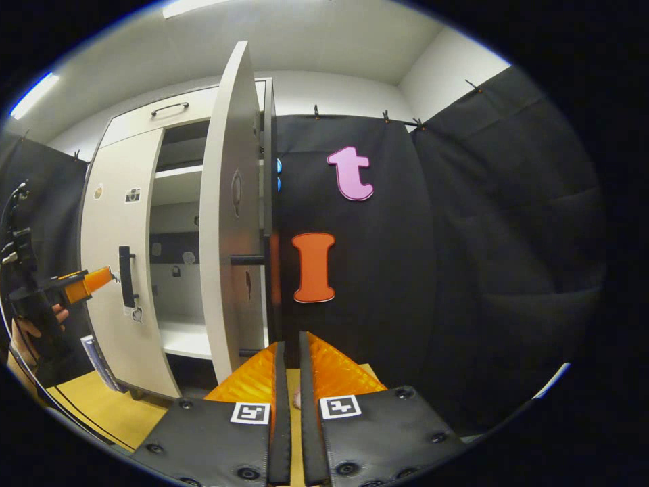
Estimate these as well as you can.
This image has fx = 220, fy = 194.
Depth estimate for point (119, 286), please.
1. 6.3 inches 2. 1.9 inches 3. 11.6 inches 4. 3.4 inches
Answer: 3. 11.6 inches
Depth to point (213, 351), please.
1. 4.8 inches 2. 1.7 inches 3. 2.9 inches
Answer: 1. 4.8 inches
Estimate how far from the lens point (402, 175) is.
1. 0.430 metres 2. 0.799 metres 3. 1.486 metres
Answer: 2. 0.799 metres
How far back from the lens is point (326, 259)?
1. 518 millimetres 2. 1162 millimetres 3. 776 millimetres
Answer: 3. 776 millimetres
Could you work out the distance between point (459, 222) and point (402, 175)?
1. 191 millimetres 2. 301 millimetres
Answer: 2. 301 millimetres
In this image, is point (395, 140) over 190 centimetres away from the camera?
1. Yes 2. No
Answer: 2. No
